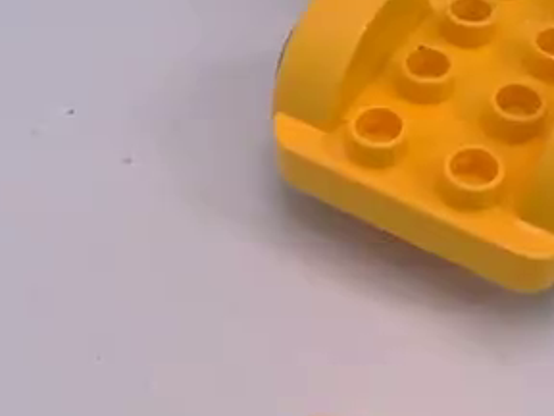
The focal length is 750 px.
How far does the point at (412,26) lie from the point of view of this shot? ~13.0 centimeters
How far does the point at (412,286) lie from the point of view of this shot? ~12.6 centimeters
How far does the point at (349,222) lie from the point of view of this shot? ~13.5 centimeters
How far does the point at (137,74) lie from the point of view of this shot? ~16.2 centimeters
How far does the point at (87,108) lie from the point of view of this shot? ~15.7 centimeters
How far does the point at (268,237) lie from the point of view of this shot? ~13.4 centimeters
